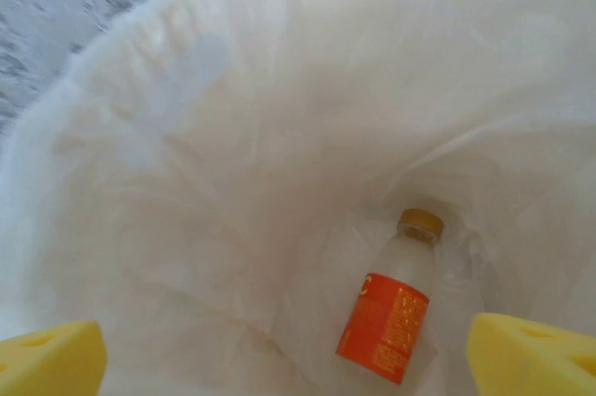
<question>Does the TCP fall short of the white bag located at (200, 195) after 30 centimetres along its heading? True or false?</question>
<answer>false</answer>
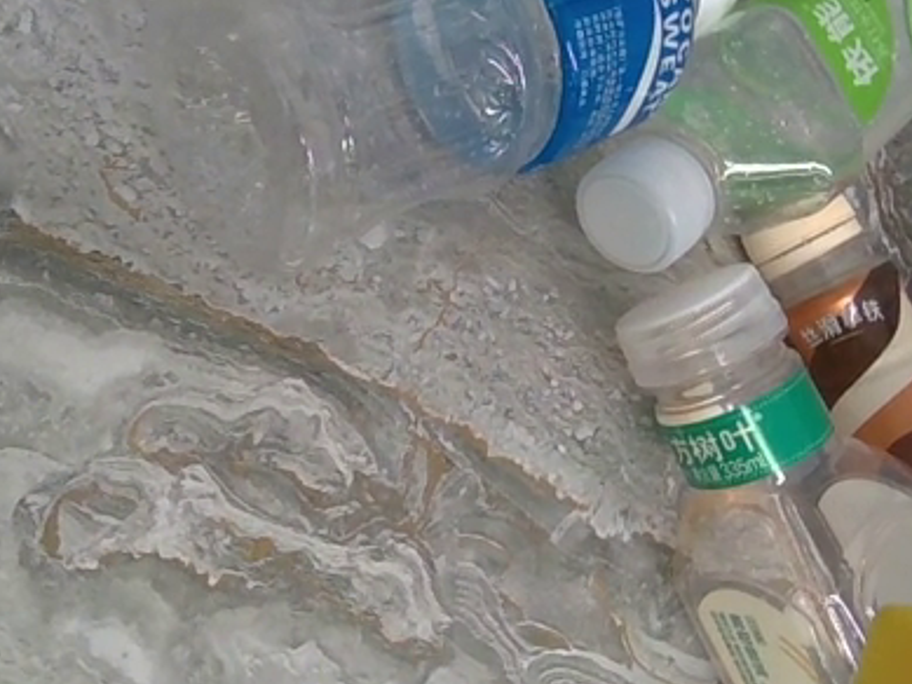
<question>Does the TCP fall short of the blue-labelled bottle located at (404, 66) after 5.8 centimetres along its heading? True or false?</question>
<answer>true</answer>
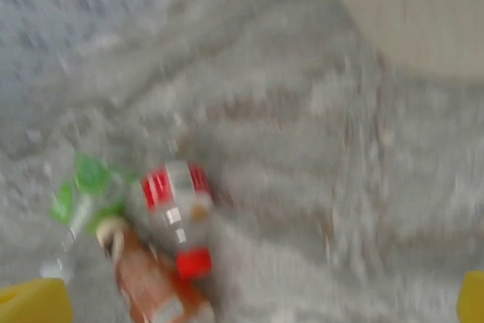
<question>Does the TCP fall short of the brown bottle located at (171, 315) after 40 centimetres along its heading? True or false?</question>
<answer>false</answer>
